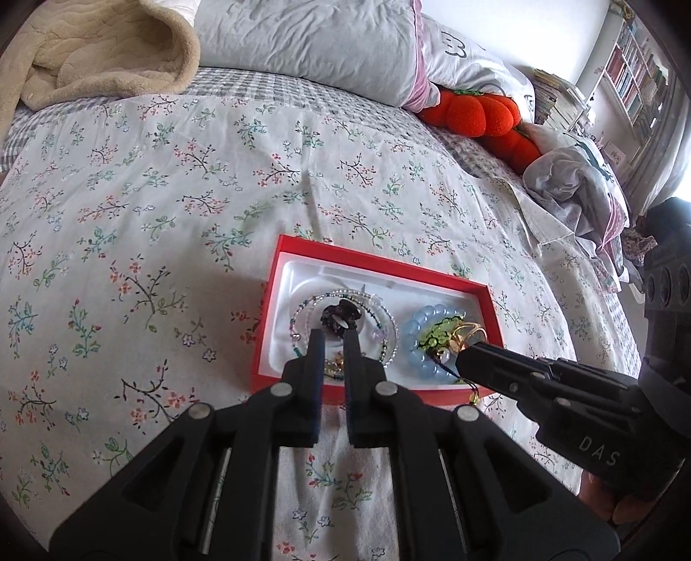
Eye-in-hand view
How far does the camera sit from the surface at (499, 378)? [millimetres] 107 millimetres.
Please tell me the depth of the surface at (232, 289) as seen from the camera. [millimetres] 189 millimetres.
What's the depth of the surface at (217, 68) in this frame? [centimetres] 44.2 centimetres.
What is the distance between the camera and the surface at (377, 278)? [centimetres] 18.7 centimetres.
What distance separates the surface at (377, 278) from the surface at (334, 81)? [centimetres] 56.9 centimetres.
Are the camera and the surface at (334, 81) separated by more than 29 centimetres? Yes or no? Yes.
